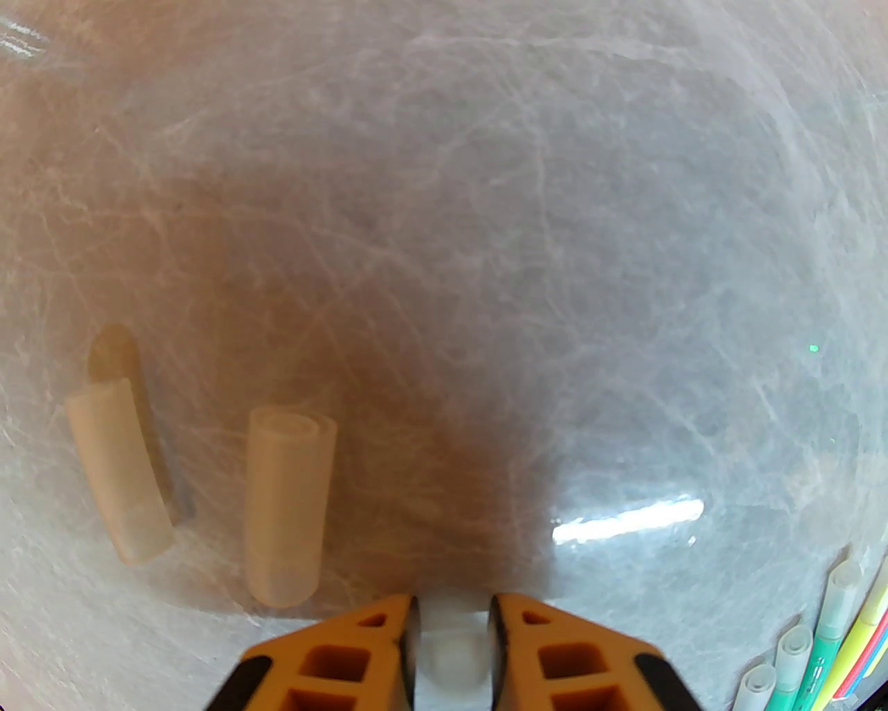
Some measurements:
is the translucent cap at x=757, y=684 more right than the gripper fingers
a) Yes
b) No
a)
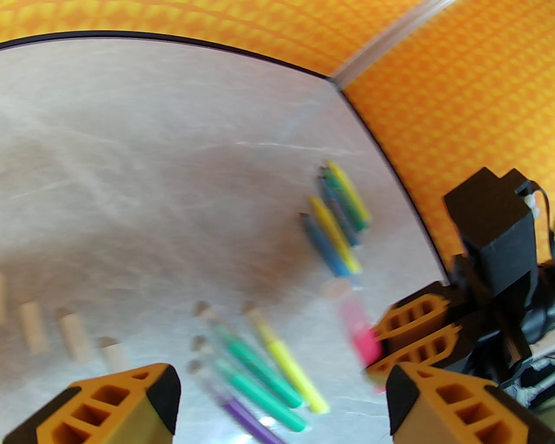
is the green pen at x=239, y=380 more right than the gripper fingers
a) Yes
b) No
b)
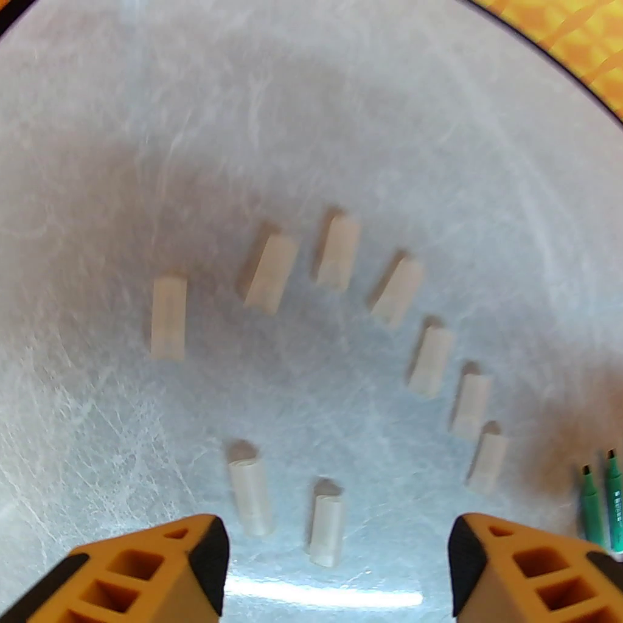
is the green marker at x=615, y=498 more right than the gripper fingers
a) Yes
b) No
a)
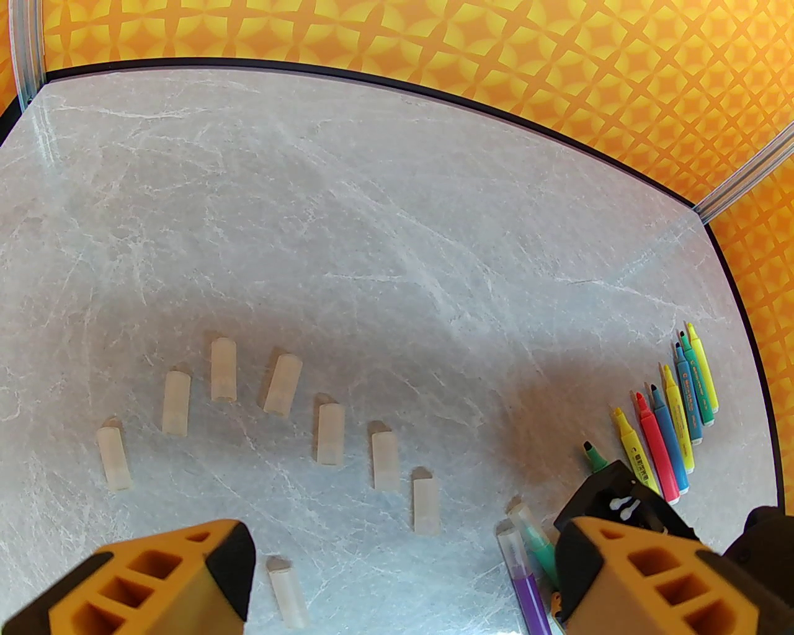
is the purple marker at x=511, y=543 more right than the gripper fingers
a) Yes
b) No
a)
